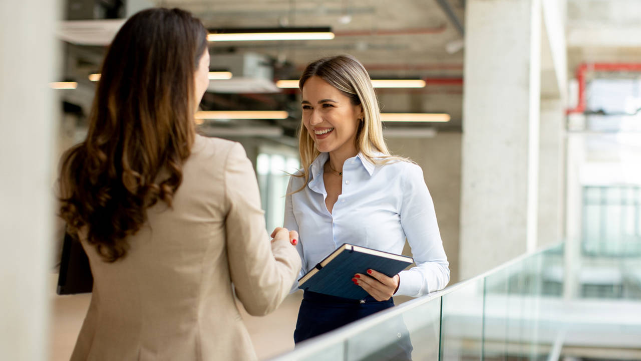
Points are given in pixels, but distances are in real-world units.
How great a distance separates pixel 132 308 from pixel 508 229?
455 cm

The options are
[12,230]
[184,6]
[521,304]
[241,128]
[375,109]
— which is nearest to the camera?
[12,230]

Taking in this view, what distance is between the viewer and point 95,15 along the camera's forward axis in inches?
194

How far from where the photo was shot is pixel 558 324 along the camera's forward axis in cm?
779

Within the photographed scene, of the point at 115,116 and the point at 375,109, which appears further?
the point at 375,109

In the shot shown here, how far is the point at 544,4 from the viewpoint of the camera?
6.28m

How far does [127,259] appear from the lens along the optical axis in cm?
109

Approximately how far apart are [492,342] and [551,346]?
4211 millimetres

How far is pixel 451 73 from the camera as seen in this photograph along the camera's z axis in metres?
12.7

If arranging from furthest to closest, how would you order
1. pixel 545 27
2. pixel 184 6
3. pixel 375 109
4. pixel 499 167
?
1. pixel 184 6
2. pixel 545 27
3. pixel 499 167
4. pixel 375 109

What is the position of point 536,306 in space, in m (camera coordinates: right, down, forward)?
(1.88, 1.09, 5.39)

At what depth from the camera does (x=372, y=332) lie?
1.43m

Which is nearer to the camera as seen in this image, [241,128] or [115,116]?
[115,116]

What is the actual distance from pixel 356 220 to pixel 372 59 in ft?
34.5

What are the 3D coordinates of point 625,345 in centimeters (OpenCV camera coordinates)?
(538, 291, 1093)

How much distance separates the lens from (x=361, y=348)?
138 centimetres

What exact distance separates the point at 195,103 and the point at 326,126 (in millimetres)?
766

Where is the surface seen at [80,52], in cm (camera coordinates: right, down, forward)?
(-423, -226, 1092)

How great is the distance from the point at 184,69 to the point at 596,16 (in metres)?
11.6

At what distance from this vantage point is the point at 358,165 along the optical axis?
1.89 metres

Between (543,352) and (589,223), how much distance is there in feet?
60.9

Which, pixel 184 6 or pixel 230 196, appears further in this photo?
pixel 184 6

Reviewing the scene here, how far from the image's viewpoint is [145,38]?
1.11 m
